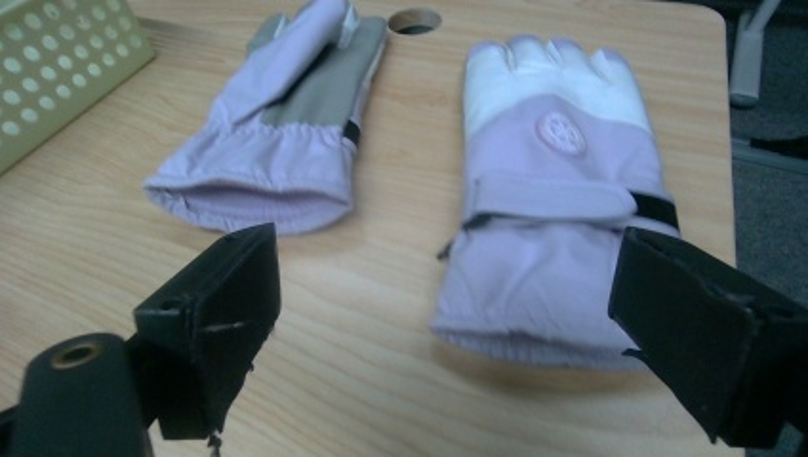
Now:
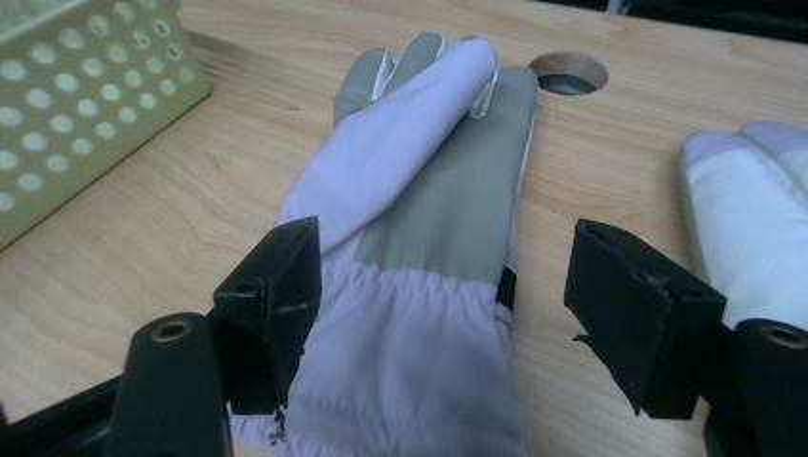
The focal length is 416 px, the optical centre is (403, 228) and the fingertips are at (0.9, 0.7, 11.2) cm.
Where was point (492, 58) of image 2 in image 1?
[342, 4]
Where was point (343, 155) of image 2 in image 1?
[250, 71]
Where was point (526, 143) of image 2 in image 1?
[373, 60]
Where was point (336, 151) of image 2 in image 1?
[246, 70]
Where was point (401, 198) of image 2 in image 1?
[289, 94]
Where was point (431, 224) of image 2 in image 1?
[305, 103]
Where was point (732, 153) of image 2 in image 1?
[487, 50]
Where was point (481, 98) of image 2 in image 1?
[344, 35]
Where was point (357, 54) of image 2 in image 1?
[264, 20]
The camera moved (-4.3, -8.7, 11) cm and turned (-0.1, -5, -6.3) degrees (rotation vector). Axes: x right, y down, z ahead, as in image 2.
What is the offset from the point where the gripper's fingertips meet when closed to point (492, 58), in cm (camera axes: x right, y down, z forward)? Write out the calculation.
In image 1: (342, 4)
Lens distortion: small
Without the rotation = (342, 4) rotated by (0.1, 5, 6.3) degrees = (403, 1)
Parallax in x = 403 - 492 = -89 px
Pixels from centre = 403 - 403 = 0 px
Depth = (focal length * move right - pixels from centre * move ahead) / parallax = (416 * (-4.3) - 0 * 11) / (-89) = (-1788.8 - 0) / (-89) = -1788.8 / (-89) = 20.1 cm
Right of the camera = (x - centre x) * depth / focal length = (492 - 403) * 20.1 / 416 = 4.3 cm
Down from the camera = (y - centre y) * depth / focal length = (58 - 228) * 20.1 / 416 = -8.2 cm
From the fingertips = (right, down, depth) - fingertips = (4.3, -8.2, 20.1) - (0.9, 0.7, 11.2) = (3.4, -8.9, 8.9) cm
Between the fingers? no
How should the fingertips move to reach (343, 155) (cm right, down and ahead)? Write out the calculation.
In image 1: (250, 71)
Lens distortion: small
Without the rotation = (250, 71) rotated by (0.1, 5, 6.3) degrees = (307, 61)
Parallax in y = 61 - 155 = -94 px
Pixels from centre = 61 - 228 = -167 px
Depth = (focal length * move down - pixels from centre * move ahead) / parallax = (416 * (-8.7) - (-167) * 11) / (-94) = (-3619.2 - (-1837)) / (-94) = -1782.2 / (-94) = 19.0 cm
Right of the camera = (x - centre x) * depth / focal length = (343 - 403) * 19.0 / 416 = -2.7 cm
Down from the camera = (y - centre y) * depth / focal length = (155 - 228) * 19.0 / 416 = -3.3 cm
From the fingertips = (right, down, depth) - fingertips = (-2.7, -3.3, 19.0) - (0.9, 0.7, 11.2) = (-3.6, -4.0, 7.8) cm
Between the fingers? no
